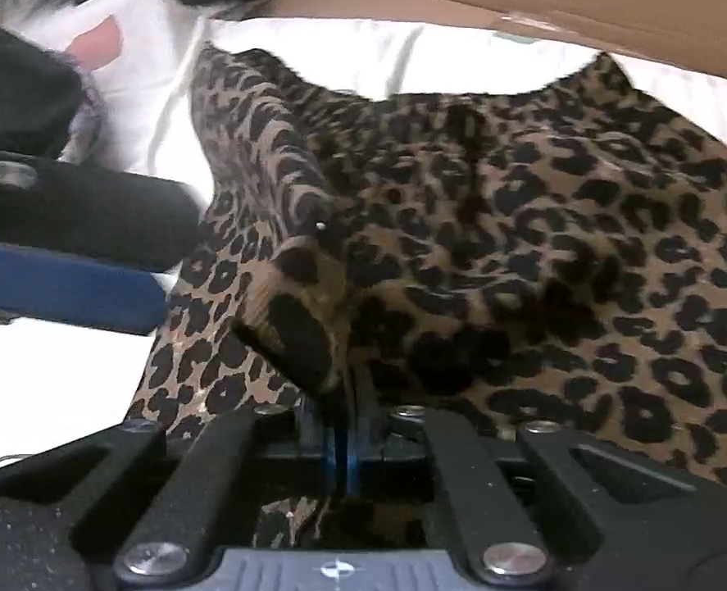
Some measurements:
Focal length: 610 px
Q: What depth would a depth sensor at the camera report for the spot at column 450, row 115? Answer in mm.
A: around 350 mm
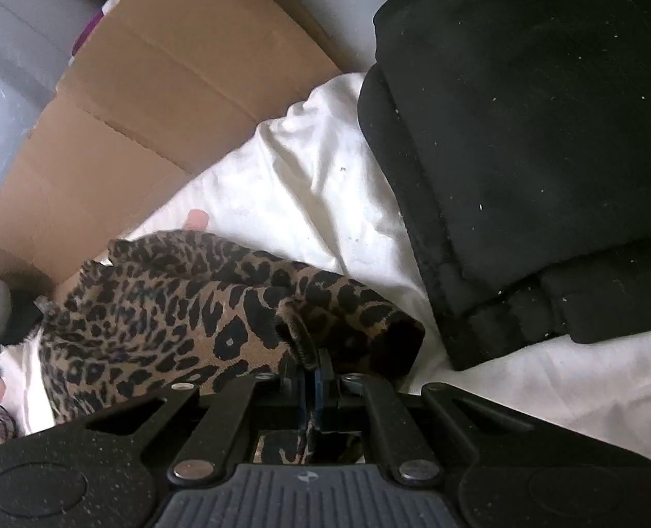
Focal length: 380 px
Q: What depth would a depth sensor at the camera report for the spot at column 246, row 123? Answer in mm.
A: around 378 mm
